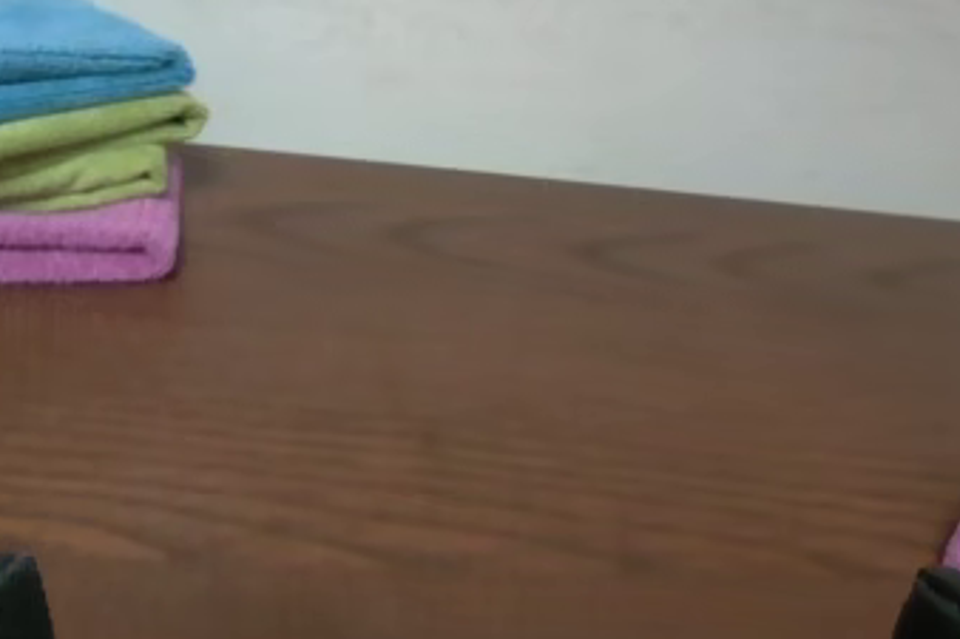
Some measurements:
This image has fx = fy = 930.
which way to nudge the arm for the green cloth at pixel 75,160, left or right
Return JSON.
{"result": "left"}

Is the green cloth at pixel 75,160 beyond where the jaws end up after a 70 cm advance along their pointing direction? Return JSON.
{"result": false}

